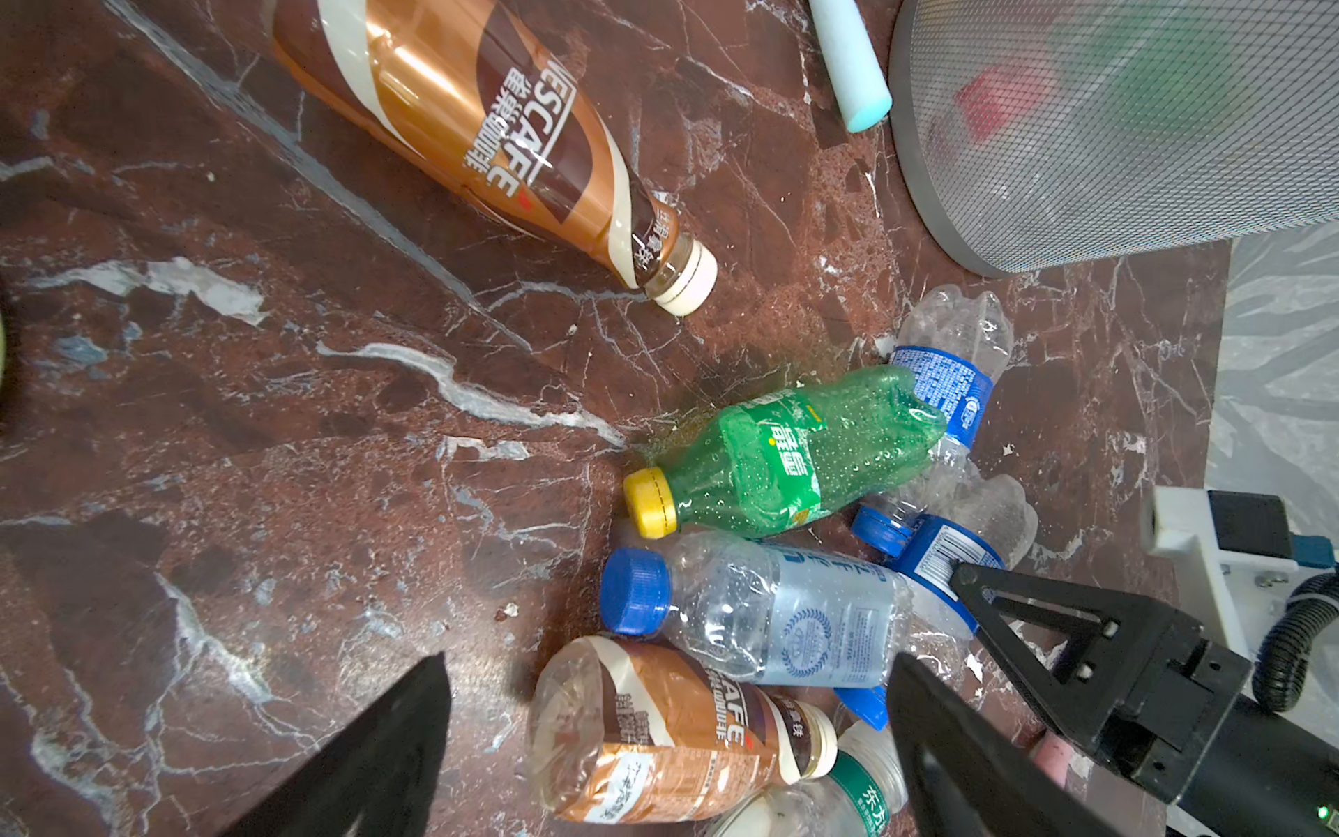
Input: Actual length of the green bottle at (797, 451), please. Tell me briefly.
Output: 159 millimeters.
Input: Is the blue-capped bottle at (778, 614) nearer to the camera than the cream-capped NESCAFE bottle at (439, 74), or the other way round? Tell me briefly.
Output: The cream-capped NESCAFE bottle is nearer the lens.
